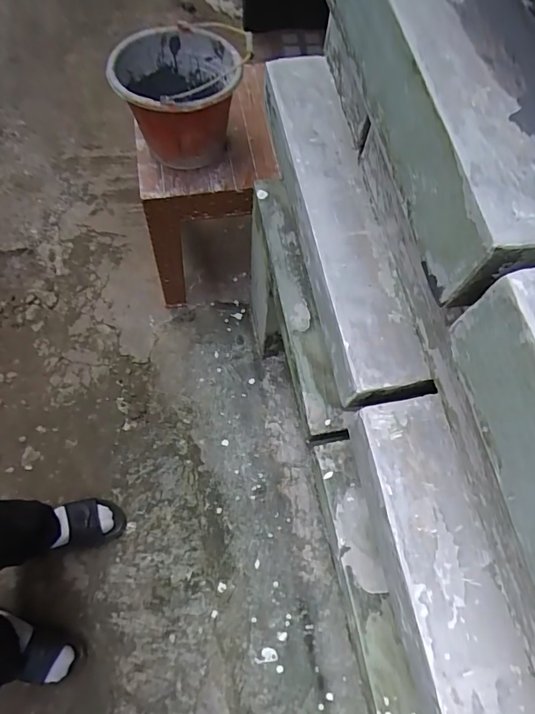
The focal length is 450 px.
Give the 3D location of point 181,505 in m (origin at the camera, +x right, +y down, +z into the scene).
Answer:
(-0.232, 0.401, 1.211)

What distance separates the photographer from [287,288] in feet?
2.807

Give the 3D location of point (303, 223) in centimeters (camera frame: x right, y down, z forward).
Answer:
(4.9, -17.9, 60.0)

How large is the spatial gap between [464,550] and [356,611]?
305 mm

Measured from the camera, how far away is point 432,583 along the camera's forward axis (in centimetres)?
42.5

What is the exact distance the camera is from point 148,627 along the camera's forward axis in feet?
3.626

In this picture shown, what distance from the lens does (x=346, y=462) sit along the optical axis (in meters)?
0.747

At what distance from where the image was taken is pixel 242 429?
1275mm

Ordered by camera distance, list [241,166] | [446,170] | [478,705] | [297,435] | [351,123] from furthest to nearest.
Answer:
[297,435], [241,166], [351,123], [478,705], [446,170]

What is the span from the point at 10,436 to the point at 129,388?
346 mm

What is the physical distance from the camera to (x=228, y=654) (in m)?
1.095

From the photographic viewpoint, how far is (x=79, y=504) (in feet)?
3.813

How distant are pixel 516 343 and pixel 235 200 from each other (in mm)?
932

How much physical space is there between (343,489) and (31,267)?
1.269 meters

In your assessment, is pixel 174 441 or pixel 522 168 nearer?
pixel 522 168

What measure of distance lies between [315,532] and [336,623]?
21.5 cm

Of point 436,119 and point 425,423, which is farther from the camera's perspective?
point 425,423

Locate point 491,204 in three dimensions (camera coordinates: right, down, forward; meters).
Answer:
(0.119, -0.081, 0.237)

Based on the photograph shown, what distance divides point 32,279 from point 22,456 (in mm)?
578

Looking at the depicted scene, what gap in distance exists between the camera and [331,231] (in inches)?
22.55

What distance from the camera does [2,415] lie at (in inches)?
50.80

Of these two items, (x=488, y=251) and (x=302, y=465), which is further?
(x=302, y=465)

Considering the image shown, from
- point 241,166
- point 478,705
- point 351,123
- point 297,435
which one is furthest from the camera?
point 297,435
